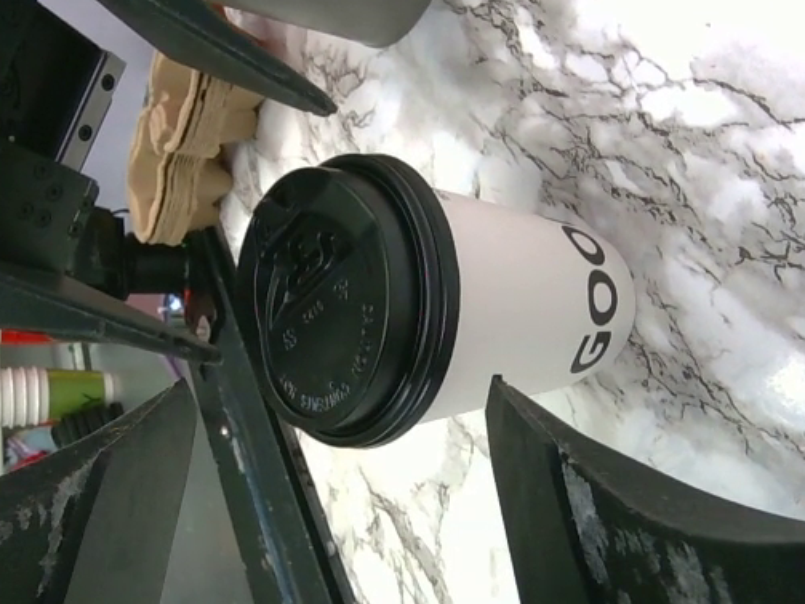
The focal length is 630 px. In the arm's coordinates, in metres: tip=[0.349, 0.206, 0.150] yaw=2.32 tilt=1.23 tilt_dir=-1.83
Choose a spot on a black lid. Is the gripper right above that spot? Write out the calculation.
Black lid: at (348, 282)
Going straight down, the gripper lands at: (429, 396)
Error right in the picture ≈ -0.019 m
Error up in the picture ≈ 0.031 m
Picture right, in the arm's axes = (cos(yaw), sin(yaw)) = (cos(2.32), sin(2.32)) = (-0.681, 0.732)
Picture up, in the arm's axes = (-sin(yaw), cos(yaw)) = (-0.732, -0.681)
Move = error right × picture right + error up × picture up = -0.019 × (-0.681, 0.732) + 0.031 × (-0.732, -0.681) = (-0.010, -0.035) m
Target = tip + move = (0.349, 0.206) + (-0.010, -0.035) = (0.339, 0.171) m
Length of the move = √((-0.010)² + (-0.035)²) = 0.036 m
Lined up (within 0.02 m)? 0.036 ≥ 0.02, so no
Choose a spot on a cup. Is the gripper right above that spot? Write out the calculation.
Cup: at (389, 292)
Going straight down, the gripper lands at: (429, 396)
Error right in the picture ≈ 0.000 m
Error up in the picture ≈ 0.027 m
Picture right, in the arm's axes = (cos(yaw), sin(yaw)) = (cos(2.32), sin(2.32)) = (-0.681, 0.732)
Picture up, in the arm's axes = (-sin(yaw), cos(yaw)) = (-0.732, -0.681)
Move = error right × picture right + error up × picture up = 0.000 × (-0.681, 0.732) + 0.027 × (-0.732, -0.681) = (-0.020, -0.018) m
Target = tip + move = (0.349, 0.206) + (-0.020, -0.018) = (0.329, 0.188) m
Length of the move = √((-0.020)² + (-0.018)²) = 0.027 m
Lined up (within 0.02 m)? 0.027 ≥ 0.02, so no
